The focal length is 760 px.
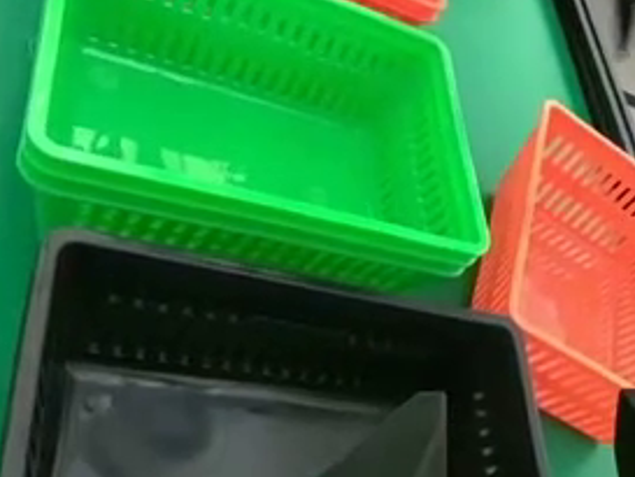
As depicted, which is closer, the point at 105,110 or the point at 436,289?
the point at 105,110

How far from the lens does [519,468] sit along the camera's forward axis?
0.780 ft

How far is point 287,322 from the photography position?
24.2cm

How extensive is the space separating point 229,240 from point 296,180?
0.083 m

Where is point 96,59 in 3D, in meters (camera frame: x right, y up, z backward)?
(-0.083, 0.069, -0.318)

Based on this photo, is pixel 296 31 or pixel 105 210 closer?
pixel 105 210

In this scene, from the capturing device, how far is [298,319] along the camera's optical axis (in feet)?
0.791

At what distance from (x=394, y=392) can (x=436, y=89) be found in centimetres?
12.8

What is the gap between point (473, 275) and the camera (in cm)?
35.7

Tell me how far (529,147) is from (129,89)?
6.99 inches

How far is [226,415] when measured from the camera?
26.1 cm

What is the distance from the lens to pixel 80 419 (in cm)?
24.1

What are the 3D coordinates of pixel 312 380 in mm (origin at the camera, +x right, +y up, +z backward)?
(-1, -50, -266)

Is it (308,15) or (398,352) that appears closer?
(398,352)

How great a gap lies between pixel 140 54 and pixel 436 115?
12.0 centimetres

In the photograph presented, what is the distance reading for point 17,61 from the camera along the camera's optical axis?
1.031 feet

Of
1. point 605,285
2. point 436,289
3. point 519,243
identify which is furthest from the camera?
point 605,285

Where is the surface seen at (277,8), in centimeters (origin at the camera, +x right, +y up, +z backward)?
(-1.4, 9.0, -31.0)

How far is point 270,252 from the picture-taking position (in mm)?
261

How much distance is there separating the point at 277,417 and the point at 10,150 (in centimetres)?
13.4

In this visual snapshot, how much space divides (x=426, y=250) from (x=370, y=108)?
113 mm

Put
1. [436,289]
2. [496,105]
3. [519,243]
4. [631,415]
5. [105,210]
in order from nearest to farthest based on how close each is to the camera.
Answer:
1. [631,415]
2. [105,210]
3. [519,243]
4. [436,289]
5. [496,105]

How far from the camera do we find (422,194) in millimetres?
308
